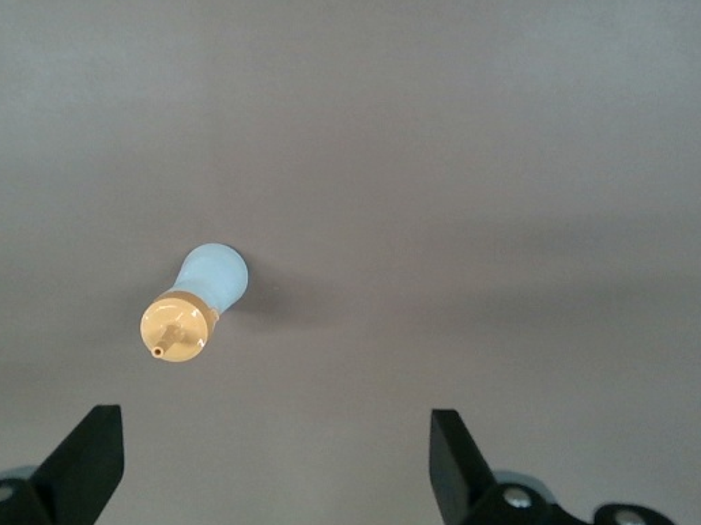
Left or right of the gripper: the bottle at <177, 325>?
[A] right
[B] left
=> [B] left
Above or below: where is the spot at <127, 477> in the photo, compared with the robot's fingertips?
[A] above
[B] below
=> [B] below
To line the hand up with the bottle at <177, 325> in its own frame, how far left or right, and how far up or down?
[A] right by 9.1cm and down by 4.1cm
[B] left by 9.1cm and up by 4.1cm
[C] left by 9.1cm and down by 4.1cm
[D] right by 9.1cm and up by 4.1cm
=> [C] left by 9.1cm and down by 4.1cm
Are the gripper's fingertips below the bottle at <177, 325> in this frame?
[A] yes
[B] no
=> [A] yes
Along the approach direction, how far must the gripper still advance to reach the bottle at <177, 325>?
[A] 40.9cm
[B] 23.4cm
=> [B] 23.4cm
